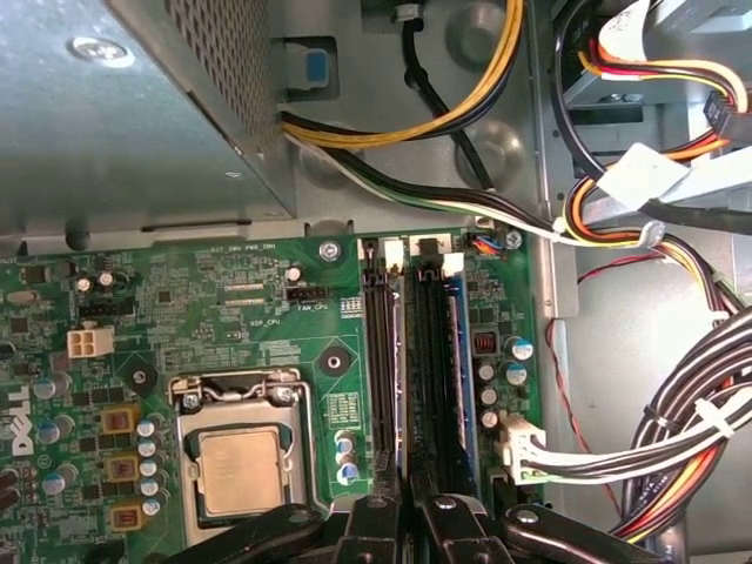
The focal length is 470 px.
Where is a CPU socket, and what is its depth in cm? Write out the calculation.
Pixel: (235, 464)
Opposite edges: (180, 460), (313, 446)
Size in the image = sqrt((313 - 180)^2 + (460 - 446)^2) = 134 px
Actual size: about 5.0 cm
Depth = focal length * actual size / size in the image = 470 * 5.0 / 134 = 17.5 cm
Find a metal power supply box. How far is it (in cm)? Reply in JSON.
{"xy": [118, 119], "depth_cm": 7.4}
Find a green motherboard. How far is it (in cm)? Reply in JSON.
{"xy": [178, 316], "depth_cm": 18.0}
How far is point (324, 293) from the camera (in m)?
0.179
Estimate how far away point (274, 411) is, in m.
0.177
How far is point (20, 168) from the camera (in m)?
0.097
